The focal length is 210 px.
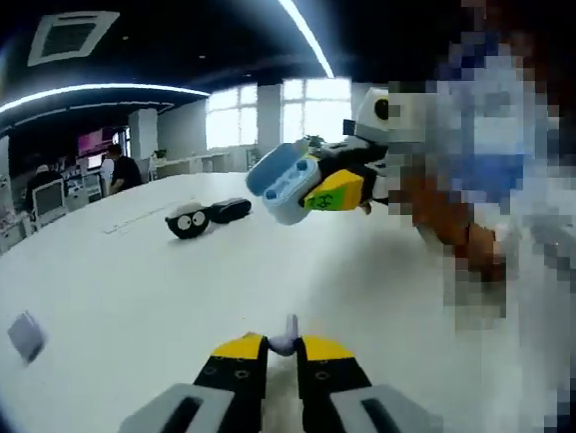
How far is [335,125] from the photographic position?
13.916ft

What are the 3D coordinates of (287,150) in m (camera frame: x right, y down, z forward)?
(-0.001, -0.047, 0.145)

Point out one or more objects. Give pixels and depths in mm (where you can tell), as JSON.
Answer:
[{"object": "earbud", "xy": [288, 335]}, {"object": "white table", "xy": [137, 303], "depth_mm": 154}]

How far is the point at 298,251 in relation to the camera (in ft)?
0.841

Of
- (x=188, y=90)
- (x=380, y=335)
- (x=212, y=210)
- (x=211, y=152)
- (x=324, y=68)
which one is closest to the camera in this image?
(x=380, y=335)

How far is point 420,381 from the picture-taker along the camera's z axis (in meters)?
0.083

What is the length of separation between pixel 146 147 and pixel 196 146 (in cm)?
155.5

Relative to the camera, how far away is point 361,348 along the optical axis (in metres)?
0.120

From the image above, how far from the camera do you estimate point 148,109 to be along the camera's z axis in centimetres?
461.0

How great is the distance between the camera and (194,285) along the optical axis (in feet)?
0.619

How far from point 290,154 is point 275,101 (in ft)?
16.680

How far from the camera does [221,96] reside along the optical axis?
471.1 centimetres

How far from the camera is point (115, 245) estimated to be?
0.267m

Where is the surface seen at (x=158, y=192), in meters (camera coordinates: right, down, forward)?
(-0.471, -0.098, 0.662)

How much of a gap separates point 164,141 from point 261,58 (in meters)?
4.069

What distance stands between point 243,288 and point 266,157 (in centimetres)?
12.1

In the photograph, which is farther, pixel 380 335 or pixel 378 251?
pixel 378 251
